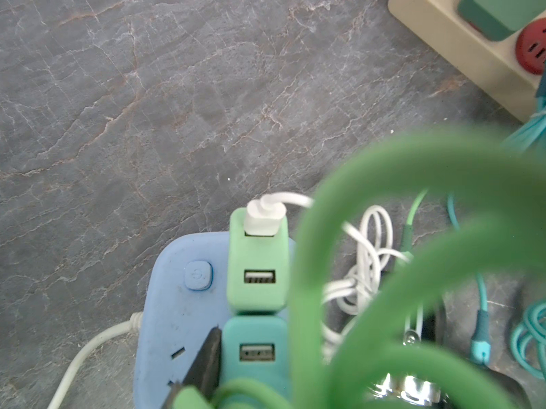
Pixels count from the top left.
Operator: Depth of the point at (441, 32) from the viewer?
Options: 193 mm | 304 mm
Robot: 193 mm
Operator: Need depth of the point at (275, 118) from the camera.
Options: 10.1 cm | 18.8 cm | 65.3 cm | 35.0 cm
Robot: 18.8 cm
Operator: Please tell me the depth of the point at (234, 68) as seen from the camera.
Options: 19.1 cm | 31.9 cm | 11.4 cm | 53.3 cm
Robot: 19.1 cm
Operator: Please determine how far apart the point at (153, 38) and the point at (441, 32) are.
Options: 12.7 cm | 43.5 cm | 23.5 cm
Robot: 23.5 cm
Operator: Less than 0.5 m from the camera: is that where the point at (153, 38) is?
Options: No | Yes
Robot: Yes
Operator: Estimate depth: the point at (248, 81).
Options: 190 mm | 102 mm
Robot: 190 mm
